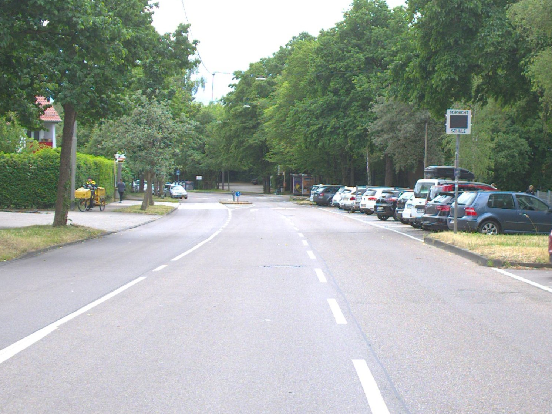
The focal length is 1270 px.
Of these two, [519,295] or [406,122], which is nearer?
[519,295]

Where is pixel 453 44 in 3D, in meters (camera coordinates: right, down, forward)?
(5.33, -4.85, 37.95)

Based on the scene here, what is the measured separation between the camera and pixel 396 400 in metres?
9.06

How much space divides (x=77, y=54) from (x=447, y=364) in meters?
25.1

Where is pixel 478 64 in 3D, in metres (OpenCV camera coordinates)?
(6.01, -4.20, 37.61)

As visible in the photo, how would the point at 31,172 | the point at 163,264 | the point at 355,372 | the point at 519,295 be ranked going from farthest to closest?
the point at 31,172, the point at 163,264, the point at 519,295, the point at 355,372

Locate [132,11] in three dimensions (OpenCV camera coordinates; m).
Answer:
(-3.83, -5.17, 33.87)

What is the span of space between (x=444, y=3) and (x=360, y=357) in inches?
1070

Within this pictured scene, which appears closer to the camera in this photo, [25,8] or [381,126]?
[25,8]

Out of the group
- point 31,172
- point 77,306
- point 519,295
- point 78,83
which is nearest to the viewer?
point 77,306

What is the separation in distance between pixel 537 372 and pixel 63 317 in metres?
6.42

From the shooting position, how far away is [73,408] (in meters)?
8.82

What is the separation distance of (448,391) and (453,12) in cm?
2894

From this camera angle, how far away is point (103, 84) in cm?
3387

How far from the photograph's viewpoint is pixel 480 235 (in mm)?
31285

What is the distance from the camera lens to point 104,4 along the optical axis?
1129 inches

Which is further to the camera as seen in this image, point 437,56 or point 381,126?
point 381,126

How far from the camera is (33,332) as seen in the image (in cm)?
1329

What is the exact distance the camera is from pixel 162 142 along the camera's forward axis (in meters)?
66.7

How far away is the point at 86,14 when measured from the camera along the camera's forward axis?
26711 millimetres

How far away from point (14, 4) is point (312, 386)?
60.7 ft

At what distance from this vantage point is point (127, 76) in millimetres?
35012

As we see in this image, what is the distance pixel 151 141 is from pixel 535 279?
4466 centimetres
